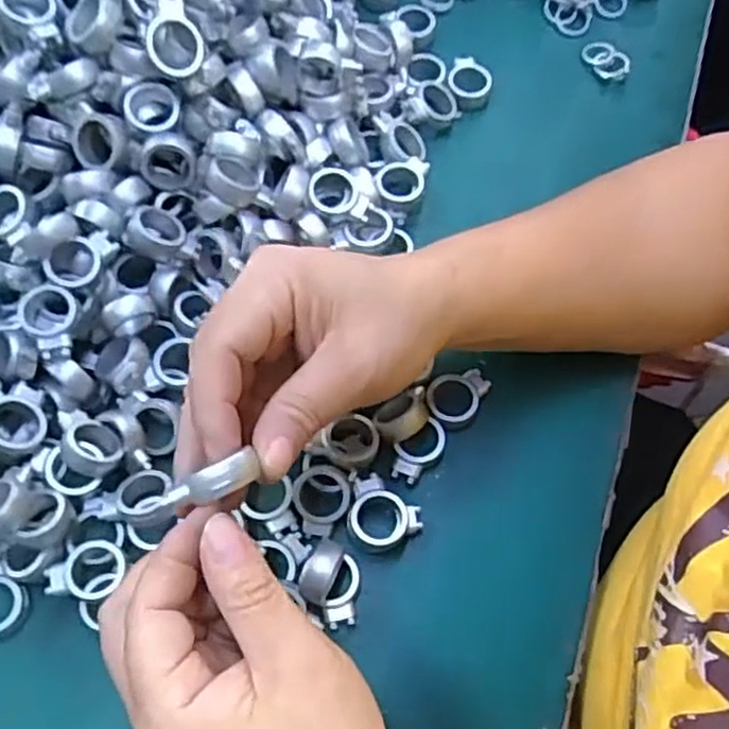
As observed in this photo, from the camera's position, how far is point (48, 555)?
0.304 meters

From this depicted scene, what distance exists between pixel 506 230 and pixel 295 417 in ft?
0.419

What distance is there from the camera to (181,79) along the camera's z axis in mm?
367

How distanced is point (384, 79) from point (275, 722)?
352mm

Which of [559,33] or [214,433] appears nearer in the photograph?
[214,433]

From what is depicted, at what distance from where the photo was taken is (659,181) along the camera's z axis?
336 mm

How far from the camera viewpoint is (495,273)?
29.6 centimetres

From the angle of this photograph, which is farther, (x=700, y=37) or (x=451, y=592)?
(x=700, y=37)

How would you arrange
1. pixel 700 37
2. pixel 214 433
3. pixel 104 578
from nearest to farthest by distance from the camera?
1. pixel 214 433
2. pixel 104 578
3. pixel 700 37

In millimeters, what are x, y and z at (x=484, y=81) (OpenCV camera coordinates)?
(69, -159, 442)

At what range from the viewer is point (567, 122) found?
1.461ft

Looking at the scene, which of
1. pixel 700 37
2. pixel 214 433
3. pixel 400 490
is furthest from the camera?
pixel 700 37

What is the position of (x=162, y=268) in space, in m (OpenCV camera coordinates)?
(-0.099, -0.044, 0.367)

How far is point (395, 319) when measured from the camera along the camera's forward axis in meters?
0.272

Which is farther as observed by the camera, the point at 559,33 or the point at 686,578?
the point at 559,33

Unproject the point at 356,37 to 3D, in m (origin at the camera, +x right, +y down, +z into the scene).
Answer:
(-0.004, -0.170, 0.414)

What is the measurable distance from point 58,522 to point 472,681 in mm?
193

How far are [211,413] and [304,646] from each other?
8.2 cm

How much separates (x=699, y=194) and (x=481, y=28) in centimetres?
20.9

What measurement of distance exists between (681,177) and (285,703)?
0.280 m

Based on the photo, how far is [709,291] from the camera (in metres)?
0.328

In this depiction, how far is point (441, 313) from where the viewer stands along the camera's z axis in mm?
285

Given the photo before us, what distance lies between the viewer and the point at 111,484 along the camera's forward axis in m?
0.328
